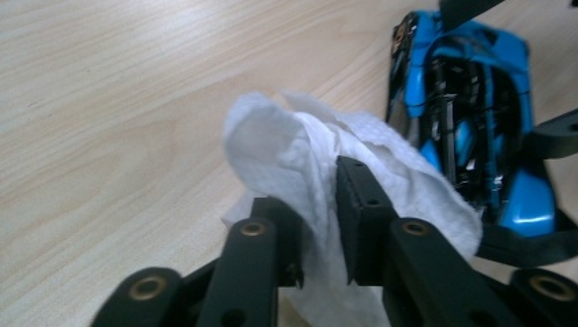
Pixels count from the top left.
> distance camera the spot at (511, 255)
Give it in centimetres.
Estimated at 10.0 cm.
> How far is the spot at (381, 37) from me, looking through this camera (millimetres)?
The camera is 185 mm from the spot at (381, 37).
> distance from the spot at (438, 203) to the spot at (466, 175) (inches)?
1.1 in or so.
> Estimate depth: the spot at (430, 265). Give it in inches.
Looks like 2.0 in.
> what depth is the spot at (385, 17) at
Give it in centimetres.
Around 19.4 cm.
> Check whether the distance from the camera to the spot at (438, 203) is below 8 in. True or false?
true
